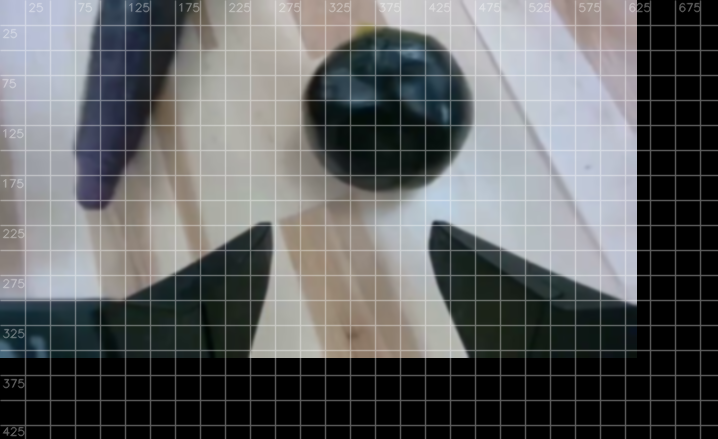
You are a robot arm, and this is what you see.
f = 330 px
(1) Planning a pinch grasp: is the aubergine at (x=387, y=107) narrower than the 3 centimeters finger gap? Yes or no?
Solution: No.
